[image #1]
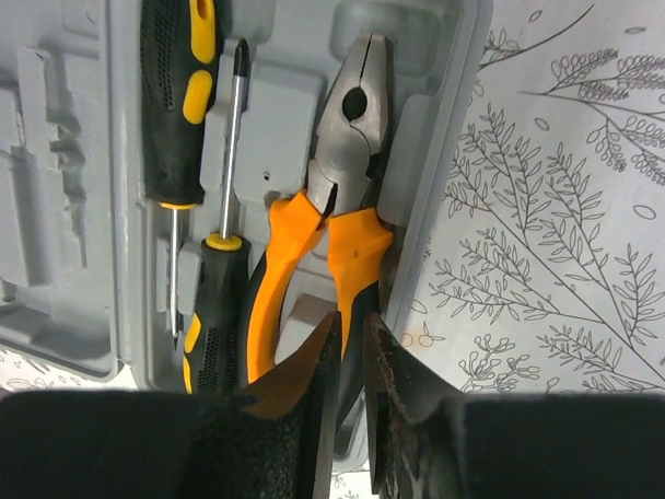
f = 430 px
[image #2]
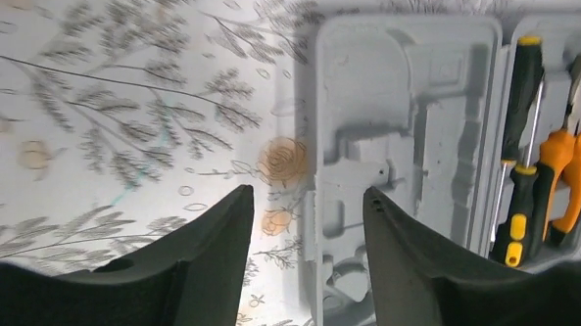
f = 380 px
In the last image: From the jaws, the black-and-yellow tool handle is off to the right as seen in the photo.
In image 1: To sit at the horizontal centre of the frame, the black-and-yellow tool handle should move right.
